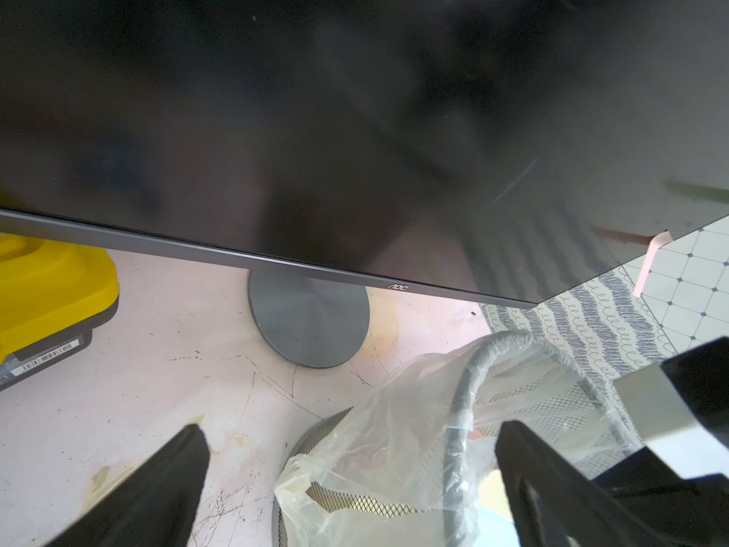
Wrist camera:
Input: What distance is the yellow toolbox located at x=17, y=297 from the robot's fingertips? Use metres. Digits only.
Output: 0.187
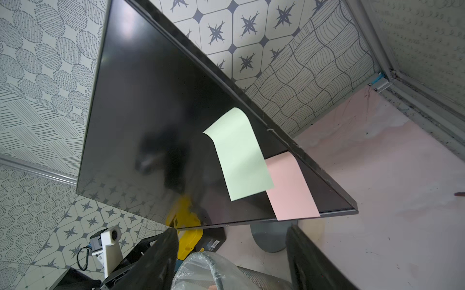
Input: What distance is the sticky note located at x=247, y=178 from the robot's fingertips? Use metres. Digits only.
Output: 0.056
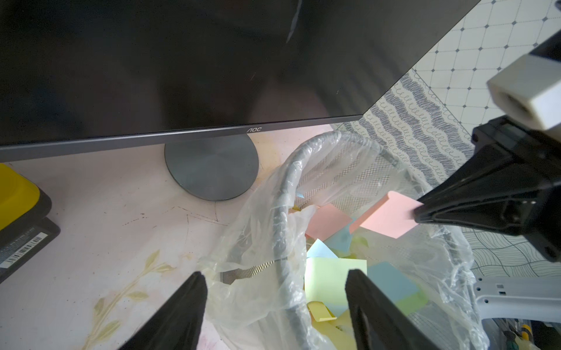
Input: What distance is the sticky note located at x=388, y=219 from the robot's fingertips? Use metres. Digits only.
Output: 0.152
